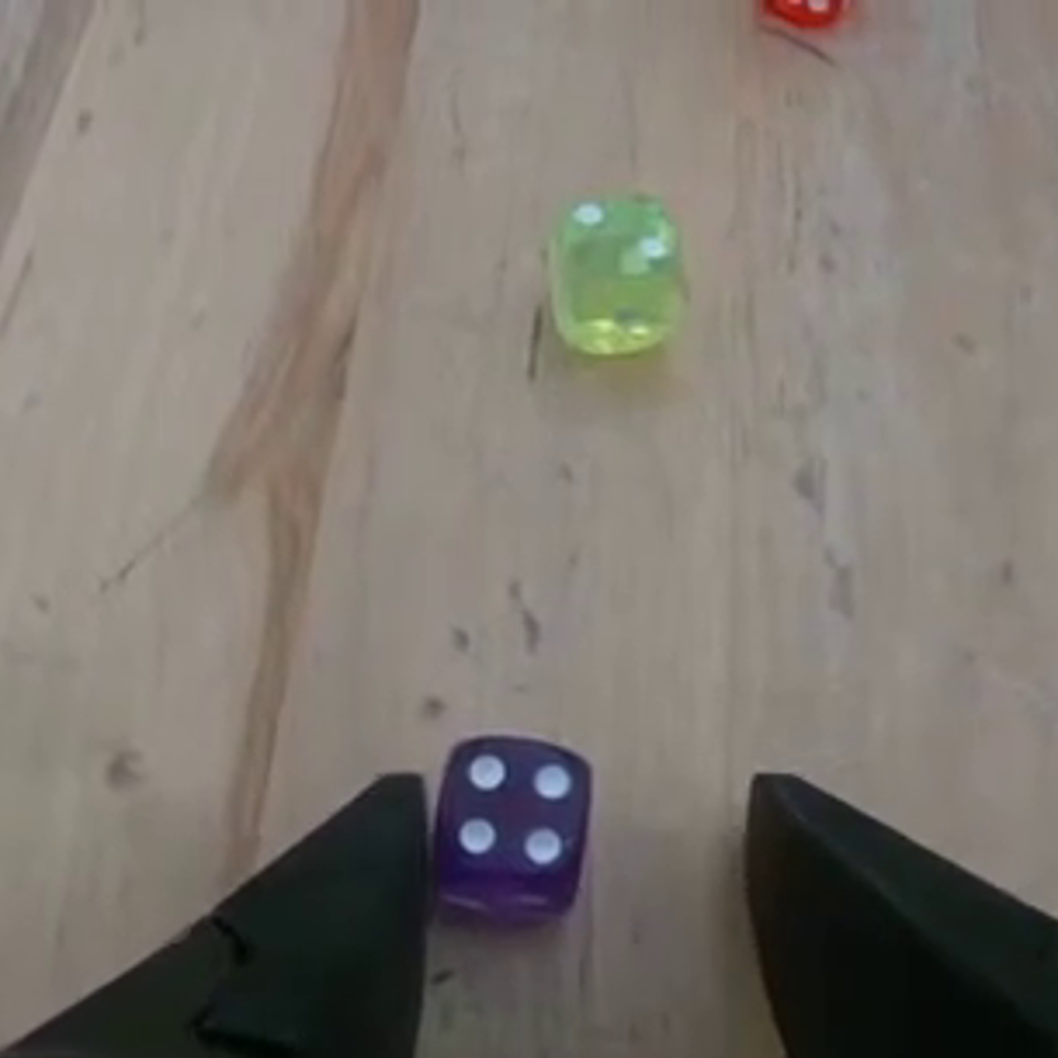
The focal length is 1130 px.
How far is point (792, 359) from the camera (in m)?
0.135
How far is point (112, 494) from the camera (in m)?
0.126
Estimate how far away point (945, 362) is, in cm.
13.6
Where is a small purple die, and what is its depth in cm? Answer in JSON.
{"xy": [511, 834], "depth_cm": 10.3}
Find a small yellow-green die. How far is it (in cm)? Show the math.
Location: (615, 268)
Edges: (612, 197), (621, 357)
Apparent size = √((621 − 612)² + (357 − 197)²) = 160 px
Physical size ≈ 1.8 cm
Depth = focal length × physical size ÷ apparent size = 1130 × 1.8 ÷ 160 = 12.7 cm
